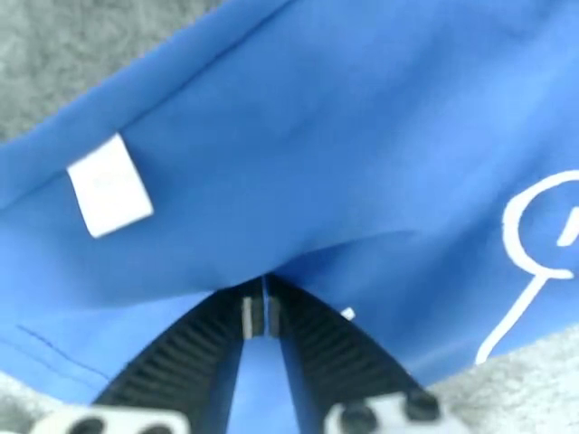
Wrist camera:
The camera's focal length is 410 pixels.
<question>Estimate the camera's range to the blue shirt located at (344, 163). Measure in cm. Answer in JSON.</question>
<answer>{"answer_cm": 10.4}</answer>
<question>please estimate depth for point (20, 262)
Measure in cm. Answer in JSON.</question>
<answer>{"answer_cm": 10.8}</answer>
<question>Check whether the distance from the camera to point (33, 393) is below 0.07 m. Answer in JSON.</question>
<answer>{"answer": false}</answer>
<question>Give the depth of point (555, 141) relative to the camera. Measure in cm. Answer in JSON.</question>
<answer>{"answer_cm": 10.5}</answer>
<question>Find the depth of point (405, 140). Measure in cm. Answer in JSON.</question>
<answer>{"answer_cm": 10.3}</answer>
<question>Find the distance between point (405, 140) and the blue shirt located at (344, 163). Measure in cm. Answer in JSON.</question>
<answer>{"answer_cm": 1.6}</answer>
